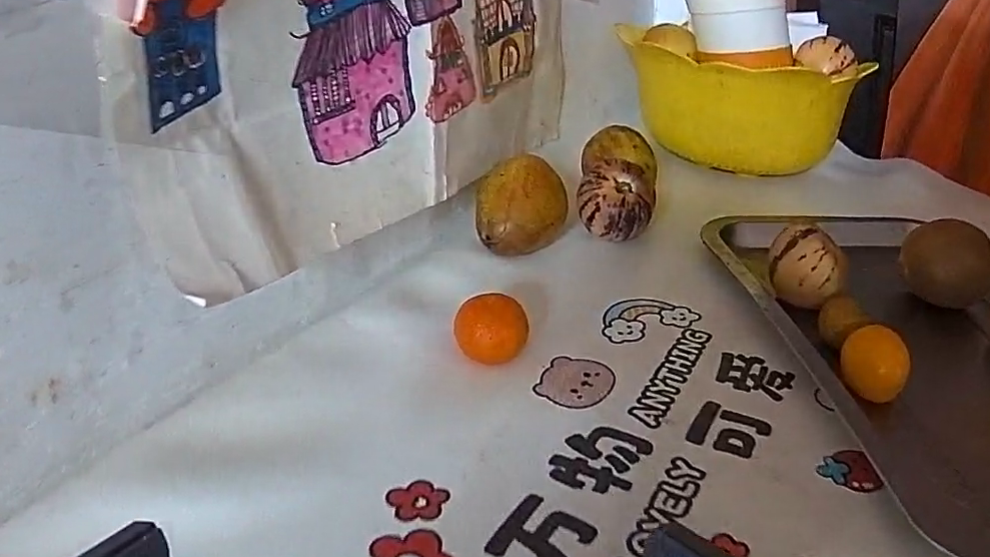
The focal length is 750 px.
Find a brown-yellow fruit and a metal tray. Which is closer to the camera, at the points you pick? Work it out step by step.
Brown-yellow fruit: at (522, 203), depth ≈ 40.6 cm
Metal tray: at (930, 457), depth ≈ 25.7 cm
Compare the depths: 25.7 < 40.6
Closer to the camera: metal tray
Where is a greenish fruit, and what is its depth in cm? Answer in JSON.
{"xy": [617, 151], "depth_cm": 46.8}
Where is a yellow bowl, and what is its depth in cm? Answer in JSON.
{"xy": [740, 118], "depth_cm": 49.0}
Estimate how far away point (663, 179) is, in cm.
53.0
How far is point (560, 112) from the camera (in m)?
0.536
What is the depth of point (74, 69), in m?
0.232
